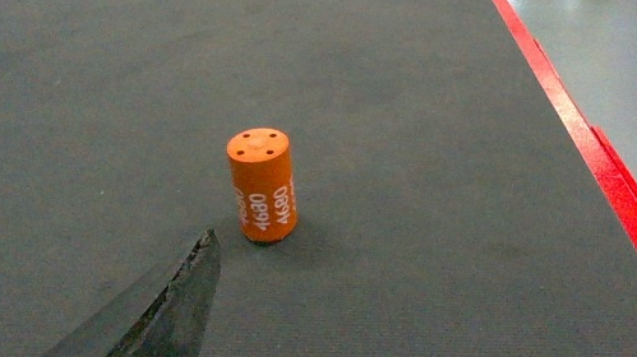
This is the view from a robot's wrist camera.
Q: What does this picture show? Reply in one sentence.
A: A small orange object with pale numbers printed on its side stands on a dark grey surface, with part of a dark gripper at the lower left.
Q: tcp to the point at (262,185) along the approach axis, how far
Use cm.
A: About 20.5 cm
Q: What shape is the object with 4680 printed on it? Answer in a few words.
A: An upright cylinder
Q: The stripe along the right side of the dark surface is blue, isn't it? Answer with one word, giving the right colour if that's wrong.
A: Red
